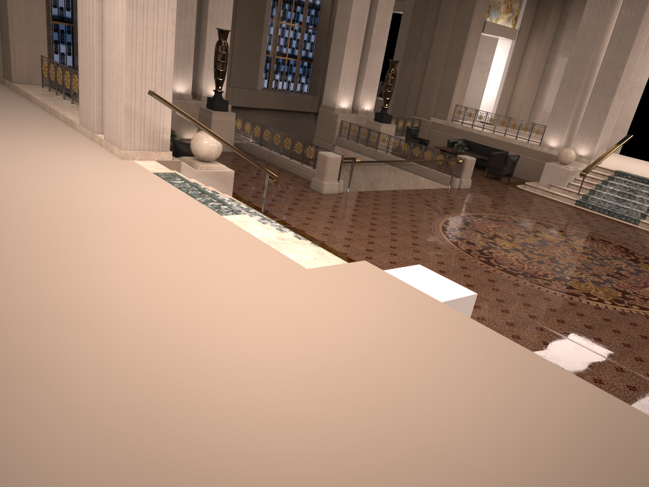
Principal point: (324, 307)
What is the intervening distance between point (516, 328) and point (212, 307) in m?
4.51

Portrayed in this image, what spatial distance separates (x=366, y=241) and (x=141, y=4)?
4718mm

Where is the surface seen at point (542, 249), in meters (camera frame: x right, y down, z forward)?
(4.27, -1.14, 10.93)

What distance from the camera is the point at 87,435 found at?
273 centimetres

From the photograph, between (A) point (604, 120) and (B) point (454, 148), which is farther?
(B) point (454, 148)

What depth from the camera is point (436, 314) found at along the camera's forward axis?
478 centimetres

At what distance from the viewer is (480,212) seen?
509 inches

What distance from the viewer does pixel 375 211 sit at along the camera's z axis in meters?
11.4

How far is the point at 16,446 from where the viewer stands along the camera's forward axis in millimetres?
2591

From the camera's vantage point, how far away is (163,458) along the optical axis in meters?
2.68

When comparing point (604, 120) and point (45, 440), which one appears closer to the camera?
point (45, 440)

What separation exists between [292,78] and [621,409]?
24.1 m

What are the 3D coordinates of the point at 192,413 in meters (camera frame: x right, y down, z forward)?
(-0.72, 0.57, 3.03)

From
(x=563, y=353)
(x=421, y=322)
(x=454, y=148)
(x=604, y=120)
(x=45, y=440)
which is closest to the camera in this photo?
(x=45, y=440)

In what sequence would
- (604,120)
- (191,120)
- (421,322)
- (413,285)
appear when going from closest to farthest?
(421,322), (413,285), (191,120), (604,120)

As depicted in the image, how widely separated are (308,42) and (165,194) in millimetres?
20945

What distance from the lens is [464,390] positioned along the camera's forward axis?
146 inches

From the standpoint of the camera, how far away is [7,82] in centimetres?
1167

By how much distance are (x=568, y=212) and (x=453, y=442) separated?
516 inches

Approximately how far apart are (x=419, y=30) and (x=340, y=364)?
67.2 feet

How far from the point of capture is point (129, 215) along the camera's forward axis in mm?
5726

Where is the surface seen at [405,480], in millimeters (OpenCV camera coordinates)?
(409, 877, 2825)

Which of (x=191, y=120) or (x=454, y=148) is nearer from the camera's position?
(x=191, y=120)
